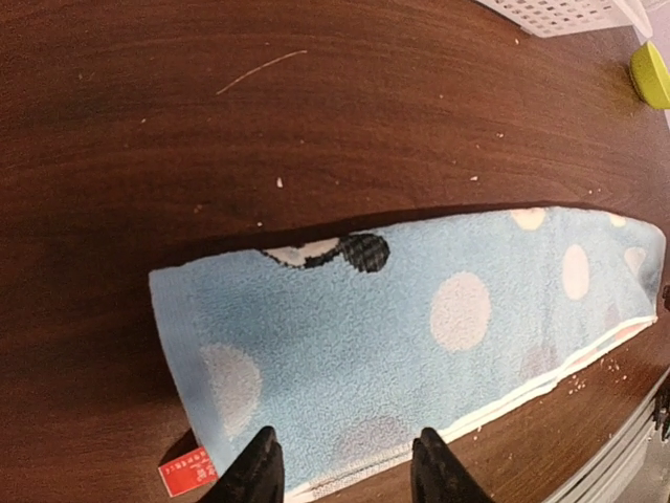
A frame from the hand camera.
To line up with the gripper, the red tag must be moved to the right in this image.
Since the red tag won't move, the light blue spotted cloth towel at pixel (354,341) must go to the left in the image to meet it.
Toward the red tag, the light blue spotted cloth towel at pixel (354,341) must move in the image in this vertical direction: down.
